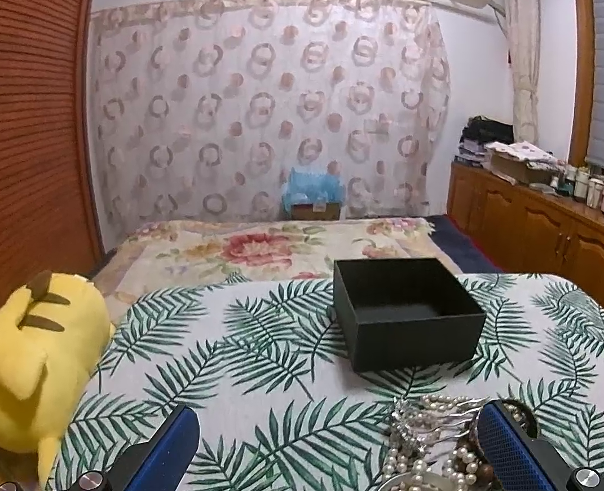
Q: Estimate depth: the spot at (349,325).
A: Around 0.30 metres.
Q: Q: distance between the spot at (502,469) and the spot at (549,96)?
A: Roughly 2.42 metres.
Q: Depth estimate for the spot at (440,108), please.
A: 2.09 metres from the camera.
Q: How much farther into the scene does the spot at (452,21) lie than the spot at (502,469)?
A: Roughly 1.80 metres.
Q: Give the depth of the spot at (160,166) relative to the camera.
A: The spot at (160,166) sits about 2.05 metres away.
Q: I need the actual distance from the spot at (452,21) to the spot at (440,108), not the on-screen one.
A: Roughly 0.68 metres.
